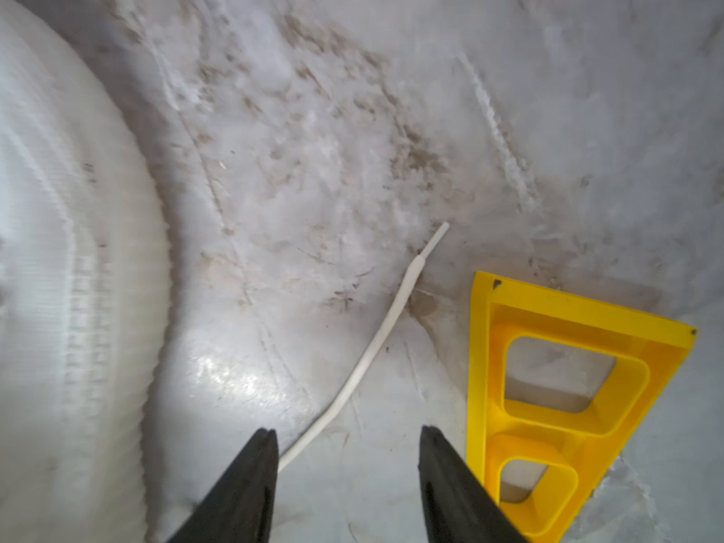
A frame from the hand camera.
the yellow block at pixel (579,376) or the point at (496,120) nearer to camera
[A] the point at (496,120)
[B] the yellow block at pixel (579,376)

A

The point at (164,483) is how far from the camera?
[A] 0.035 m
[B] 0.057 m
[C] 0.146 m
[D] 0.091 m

C

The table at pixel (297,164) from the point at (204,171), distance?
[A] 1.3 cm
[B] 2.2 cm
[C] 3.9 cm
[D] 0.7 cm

C

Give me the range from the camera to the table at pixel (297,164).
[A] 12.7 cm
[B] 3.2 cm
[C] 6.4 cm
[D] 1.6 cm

A

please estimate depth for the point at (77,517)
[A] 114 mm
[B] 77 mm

A

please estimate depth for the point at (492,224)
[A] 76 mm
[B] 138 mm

B

